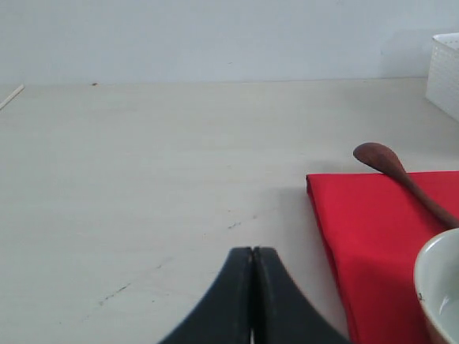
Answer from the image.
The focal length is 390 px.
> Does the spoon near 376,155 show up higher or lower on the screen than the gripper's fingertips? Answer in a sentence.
The spoon near 376,155 is higher in the photo.
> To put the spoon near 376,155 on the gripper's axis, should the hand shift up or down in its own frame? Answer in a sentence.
Shift down.
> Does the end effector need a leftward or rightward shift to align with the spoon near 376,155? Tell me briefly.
Easy: right.
